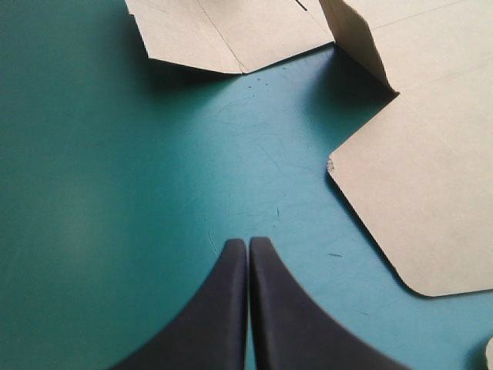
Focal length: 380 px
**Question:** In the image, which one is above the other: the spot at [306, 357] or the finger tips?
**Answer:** the finger tips

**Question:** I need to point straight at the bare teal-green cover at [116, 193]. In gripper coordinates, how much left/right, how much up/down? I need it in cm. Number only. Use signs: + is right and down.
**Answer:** -10.1, 5.6

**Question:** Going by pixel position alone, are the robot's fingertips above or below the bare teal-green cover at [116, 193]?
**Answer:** below

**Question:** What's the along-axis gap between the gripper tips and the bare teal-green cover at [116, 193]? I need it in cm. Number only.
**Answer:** 17.6

